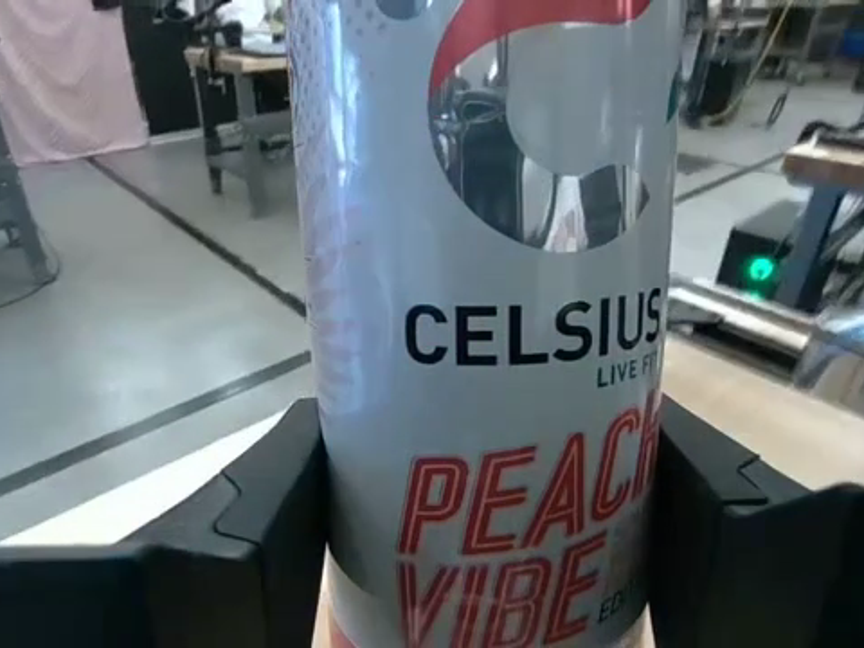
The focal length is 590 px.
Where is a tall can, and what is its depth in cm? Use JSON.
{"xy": [488, 107], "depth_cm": 6.5}
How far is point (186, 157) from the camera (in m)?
4.41
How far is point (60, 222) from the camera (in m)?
3.25
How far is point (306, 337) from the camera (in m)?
2.23
